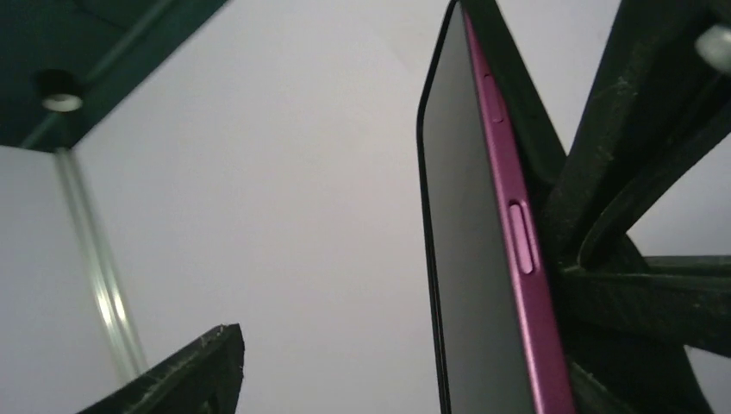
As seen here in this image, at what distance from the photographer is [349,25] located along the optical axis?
1.538 feet

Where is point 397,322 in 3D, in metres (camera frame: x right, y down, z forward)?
(0.037, 0.138, 0.444)

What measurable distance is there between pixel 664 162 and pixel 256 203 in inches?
19.60

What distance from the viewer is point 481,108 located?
0.10 m

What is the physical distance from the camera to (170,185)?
58.0 cm

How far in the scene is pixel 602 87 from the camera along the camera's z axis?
0.06 metres

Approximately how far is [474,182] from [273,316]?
461mm

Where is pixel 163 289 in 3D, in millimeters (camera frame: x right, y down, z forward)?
(-322, 132, 586)

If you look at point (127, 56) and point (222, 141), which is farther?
point (127, 56)

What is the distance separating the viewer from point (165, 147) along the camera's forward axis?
58.4 centimetres

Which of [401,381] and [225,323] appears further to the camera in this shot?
[225,323]

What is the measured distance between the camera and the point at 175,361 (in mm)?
69

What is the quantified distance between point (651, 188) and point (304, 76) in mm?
474

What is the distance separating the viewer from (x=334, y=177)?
0.47 m

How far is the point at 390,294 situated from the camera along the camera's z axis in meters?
0.45

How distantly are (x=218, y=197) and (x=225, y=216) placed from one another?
29 millimetres

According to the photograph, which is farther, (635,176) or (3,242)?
(3,242)
